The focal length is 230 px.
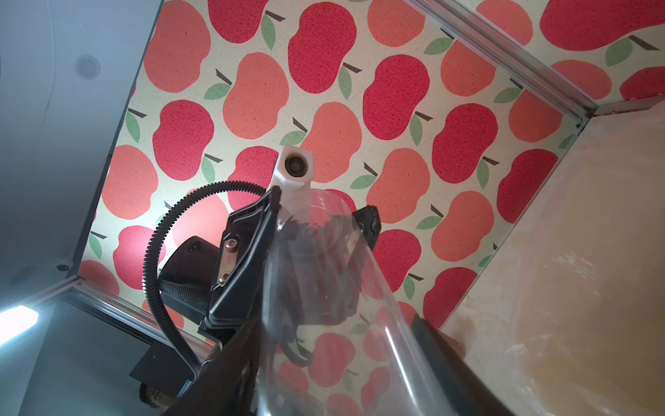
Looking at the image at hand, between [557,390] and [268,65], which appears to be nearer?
[557,390]

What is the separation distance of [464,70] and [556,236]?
0.377 metres

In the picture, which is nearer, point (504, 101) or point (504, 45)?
point (504, 45)

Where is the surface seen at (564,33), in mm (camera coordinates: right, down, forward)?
(423, -286, 426)

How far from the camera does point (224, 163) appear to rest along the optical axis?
58.7cm

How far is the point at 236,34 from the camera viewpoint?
531mm

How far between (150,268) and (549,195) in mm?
688

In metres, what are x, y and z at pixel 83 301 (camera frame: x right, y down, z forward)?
(-0.707, 0.265, 0.656)

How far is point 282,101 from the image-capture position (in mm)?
555

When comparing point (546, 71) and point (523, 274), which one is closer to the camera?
point (523, 274)

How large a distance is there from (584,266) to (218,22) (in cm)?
70.6

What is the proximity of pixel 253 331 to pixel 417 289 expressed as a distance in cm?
64.3

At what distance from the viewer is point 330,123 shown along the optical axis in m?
0.563

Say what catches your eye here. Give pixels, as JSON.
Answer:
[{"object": "held jar", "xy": [324, 288]}]

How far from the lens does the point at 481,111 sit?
54.9cm

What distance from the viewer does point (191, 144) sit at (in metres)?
0.580

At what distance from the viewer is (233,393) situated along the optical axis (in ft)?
0.236

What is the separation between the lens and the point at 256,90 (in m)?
0.552
